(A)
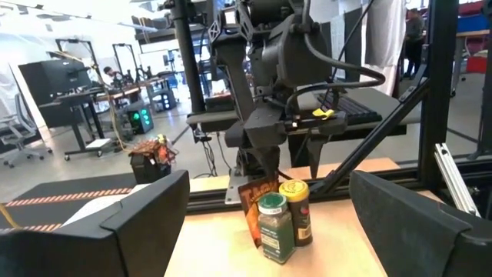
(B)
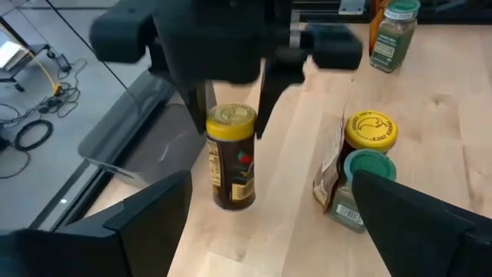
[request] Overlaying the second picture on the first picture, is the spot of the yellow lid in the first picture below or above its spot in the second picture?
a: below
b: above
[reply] a
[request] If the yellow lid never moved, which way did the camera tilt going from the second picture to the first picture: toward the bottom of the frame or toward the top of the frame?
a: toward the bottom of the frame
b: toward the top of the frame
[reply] b
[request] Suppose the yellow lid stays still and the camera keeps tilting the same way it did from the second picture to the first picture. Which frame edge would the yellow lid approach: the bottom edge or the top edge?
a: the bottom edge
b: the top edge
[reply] a
